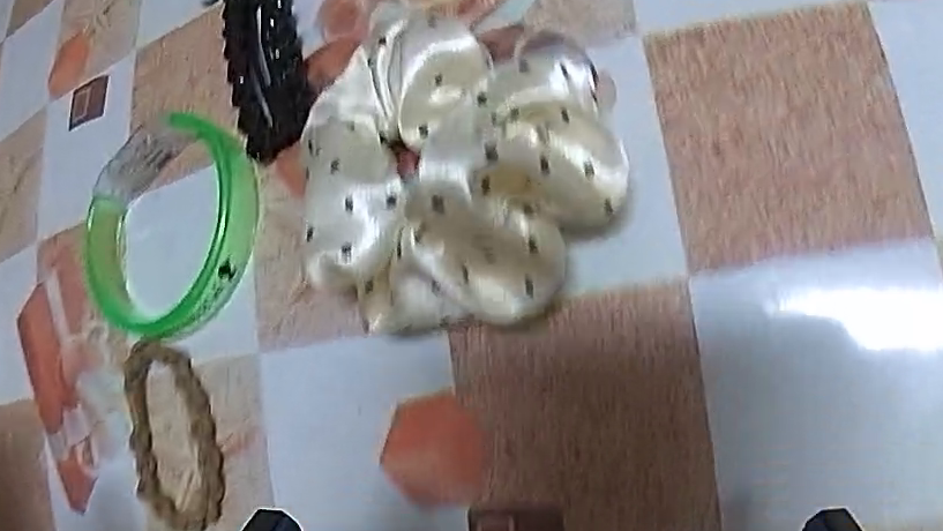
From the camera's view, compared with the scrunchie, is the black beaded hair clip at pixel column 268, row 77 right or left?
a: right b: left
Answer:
b
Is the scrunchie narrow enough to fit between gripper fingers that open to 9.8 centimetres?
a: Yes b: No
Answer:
a
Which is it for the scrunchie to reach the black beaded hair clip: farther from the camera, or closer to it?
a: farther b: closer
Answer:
a
